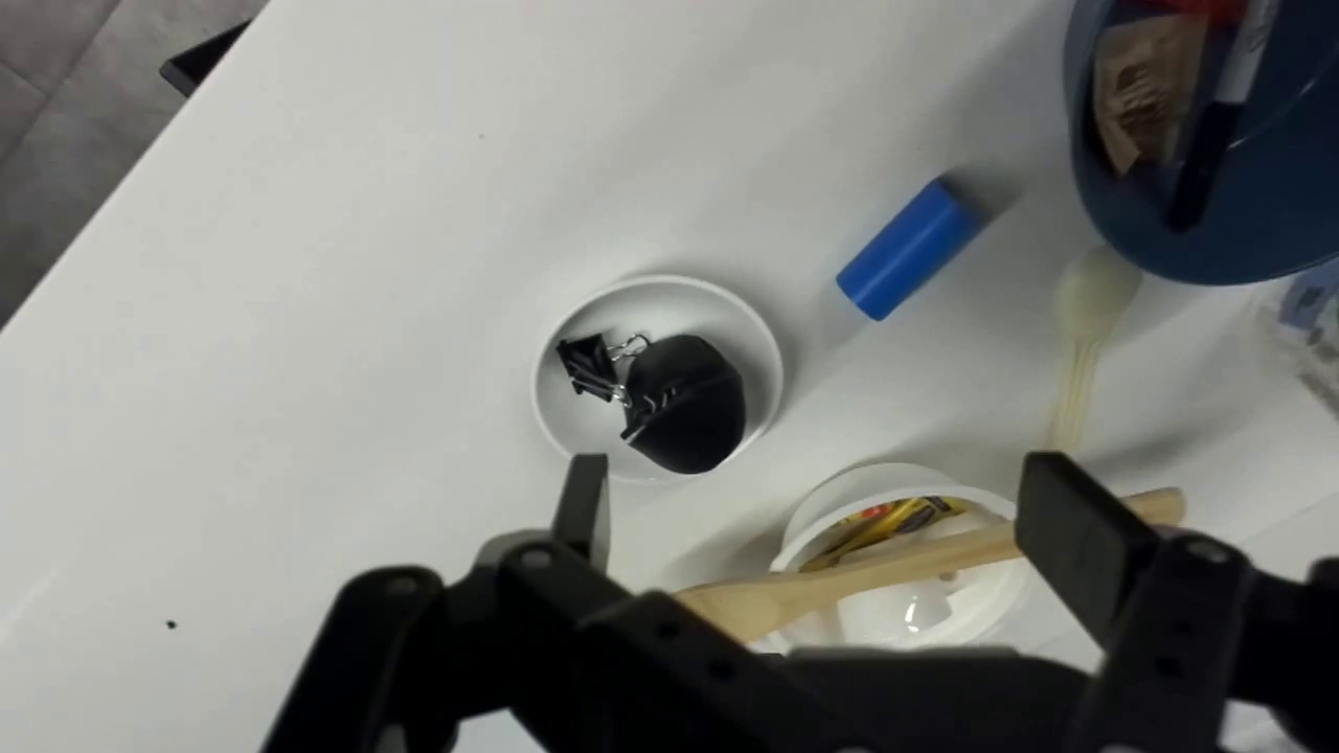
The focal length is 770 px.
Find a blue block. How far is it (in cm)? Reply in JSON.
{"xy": [907, 249], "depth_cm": 32.6}
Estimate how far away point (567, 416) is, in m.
0.387
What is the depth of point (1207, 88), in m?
0.294
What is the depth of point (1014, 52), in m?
0.307
